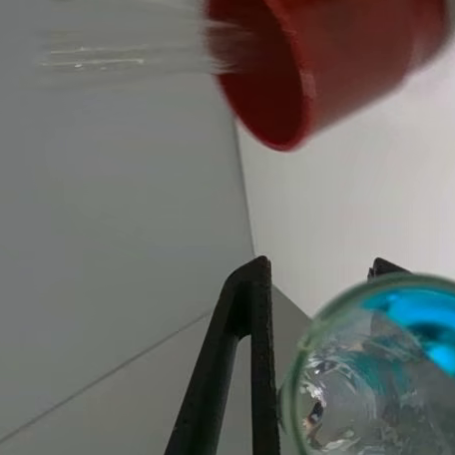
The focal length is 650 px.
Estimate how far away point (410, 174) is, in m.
0.38
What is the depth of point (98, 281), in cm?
54.2
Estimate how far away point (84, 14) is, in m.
0.41
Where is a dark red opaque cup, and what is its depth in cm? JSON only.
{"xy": [338, 9], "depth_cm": 25.8}
